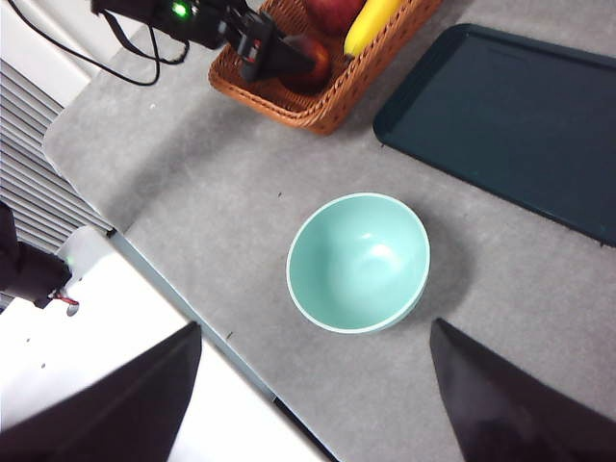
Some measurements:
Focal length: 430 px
how far do the fingers have to go forward to get to the bowl seen at (358, 263)
Roughly is fine. Don't use digits.
Twenty-six centimetres.
In this picture, the bowl seen at (358, 263) is left of the gripper or right?
Right.
